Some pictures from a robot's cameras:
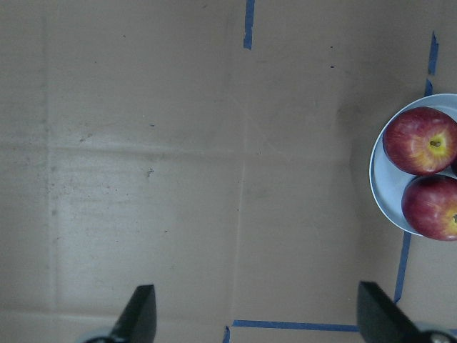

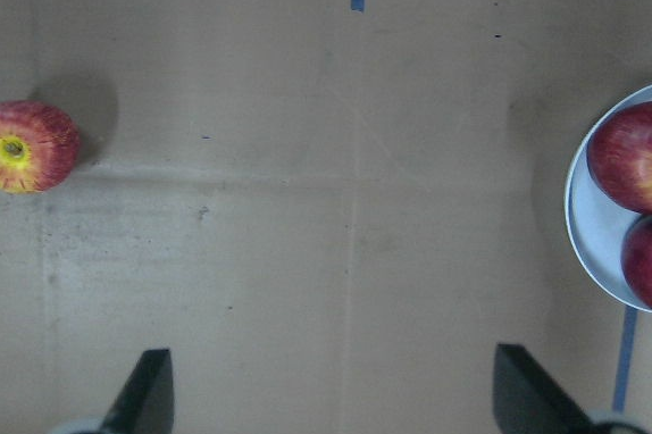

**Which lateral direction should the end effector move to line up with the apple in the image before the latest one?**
Right

